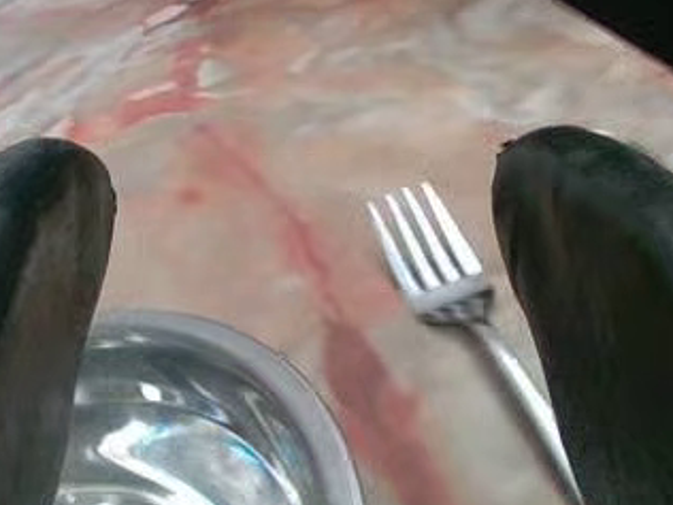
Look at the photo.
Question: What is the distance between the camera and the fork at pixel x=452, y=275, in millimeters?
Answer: Around 241 mm.

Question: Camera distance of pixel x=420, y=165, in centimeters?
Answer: Around 29.8 cm.

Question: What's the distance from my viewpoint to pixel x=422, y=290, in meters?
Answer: Around 0.239 m.

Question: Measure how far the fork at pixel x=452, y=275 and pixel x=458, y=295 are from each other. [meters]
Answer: Around 0.009 m.

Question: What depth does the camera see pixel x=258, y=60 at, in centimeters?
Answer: Around 42.8 cm.

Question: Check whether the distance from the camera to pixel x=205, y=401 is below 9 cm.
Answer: No.

